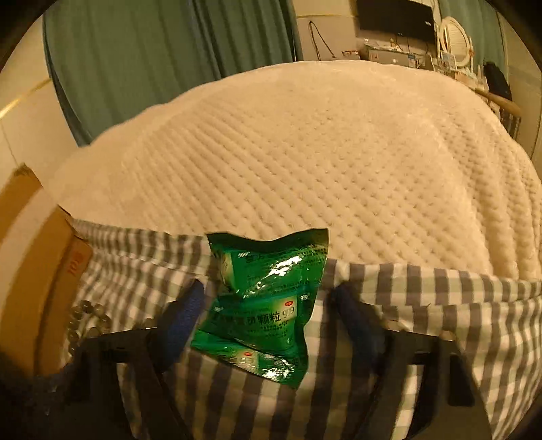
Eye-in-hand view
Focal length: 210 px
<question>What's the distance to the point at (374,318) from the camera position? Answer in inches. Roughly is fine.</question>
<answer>3in</answer>
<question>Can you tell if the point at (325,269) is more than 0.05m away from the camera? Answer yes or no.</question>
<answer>Yes</answer>
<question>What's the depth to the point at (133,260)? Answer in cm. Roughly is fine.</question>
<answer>16cm</answer>
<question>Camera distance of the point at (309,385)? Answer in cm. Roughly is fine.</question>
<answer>8cm</answer>
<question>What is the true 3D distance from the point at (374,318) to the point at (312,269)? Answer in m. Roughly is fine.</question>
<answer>0.04m</answer>
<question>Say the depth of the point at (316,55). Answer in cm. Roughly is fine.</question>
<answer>135cm</answer>
